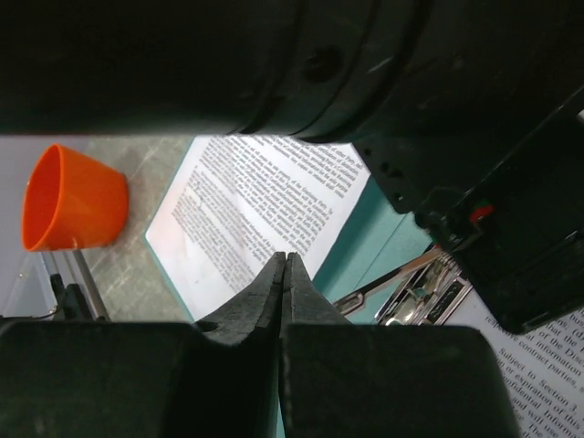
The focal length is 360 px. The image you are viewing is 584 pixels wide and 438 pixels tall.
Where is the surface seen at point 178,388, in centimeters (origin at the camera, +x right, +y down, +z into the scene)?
(-1.1, 1.6, 3.3)

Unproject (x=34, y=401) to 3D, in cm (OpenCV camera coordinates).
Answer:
(-2.2, 1.6, 3.0)

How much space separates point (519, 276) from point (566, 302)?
0.012m

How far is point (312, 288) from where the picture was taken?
4.02 inches

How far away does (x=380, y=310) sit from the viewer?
0.198 m

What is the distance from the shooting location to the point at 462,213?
0.095 meters

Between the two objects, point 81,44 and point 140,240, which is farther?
point 140,240

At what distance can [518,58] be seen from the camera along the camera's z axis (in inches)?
2.67

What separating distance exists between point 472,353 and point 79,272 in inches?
20.59

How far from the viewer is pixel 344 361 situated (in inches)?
1.25

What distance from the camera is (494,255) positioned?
0.101m

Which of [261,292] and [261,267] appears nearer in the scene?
[261,292]

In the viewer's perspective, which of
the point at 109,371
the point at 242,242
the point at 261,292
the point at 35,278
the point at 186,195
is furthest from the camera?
the point at 35,278

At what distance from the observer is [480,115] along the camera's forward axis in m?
0.081

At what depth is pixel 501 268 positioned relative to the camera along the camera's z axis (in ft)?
0.326

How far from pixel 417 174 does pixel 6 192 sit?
0.635 metres

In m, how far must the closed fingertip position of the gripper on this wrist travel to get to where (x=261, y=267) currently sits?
0.117

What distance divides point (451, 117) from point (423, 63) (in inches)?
0.97

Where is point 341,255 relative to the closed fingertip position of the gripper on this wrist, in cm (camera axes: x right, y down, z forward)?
(3.2, 0.6, 7.3)

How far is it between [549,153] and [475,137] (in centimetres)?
1.9

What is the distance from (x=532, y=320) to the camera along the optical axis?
9.2cm

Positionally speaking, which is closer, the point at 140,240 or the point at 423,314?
the point at 423,314

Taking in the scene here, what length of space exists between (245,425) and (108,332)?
42 mm

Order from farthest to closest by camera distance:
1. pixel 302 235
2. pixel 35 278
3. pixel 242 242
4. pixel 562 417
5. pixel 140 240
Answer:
pixel 35 278 → pixel 140 240 → pixel 242 242 → pixel 302 235 → pixel 562 417

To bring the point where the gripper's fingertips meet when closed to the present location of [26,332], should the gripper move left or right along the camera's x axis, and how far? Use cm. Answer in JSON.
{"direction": "left", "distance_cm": 2.1}

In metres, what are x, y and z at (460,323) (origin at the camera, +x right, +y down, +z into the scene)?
(0.078, 0.052, 0.174)

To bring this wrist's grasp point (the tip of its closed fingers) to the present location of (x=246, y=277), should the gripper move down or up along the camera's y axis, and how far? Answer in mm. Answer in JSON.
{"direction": "down", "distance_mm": 27}
